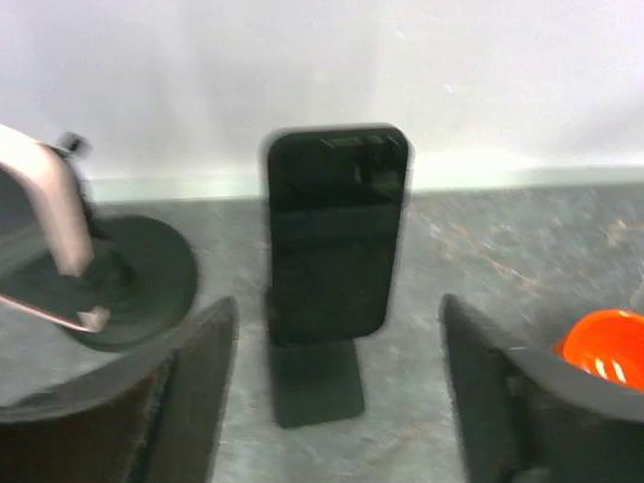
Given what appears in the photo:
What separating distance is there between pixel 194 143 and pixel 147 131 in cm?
3.8

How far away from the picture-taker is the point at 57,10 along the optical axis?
0.285 m

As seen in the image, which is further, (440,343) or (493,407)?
(440,343)

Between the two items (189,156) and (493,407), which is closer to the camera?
(493,407)

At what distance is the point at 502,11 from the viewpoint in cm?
31.8

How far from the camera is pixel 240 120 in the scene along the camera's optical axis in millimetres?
388

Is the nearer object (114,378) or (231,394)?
(114,378)

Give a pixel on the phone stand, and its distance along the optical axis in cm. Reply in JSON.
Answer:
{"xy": [317, 384], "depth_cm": 36.4}

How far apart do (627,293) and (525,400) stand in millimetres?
450

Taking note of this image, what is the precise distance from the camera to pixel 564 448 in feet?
0.196

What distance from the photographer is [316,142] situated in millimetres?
227

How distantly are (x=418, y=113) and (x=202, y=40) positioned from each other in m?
0.185

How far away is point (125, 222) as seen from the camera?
394 millimetres

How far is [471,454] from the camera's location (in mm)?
105

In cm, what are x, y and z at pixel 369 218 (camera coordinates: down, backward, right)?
(-1.2, -25.7, 2.6)

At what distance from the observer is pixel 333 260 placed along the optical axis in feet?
0.898

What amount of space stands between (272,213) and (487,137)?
28.2 cm

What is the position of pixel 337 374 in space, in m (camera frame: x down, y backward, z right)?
(0.104, -0.369, 0.012)
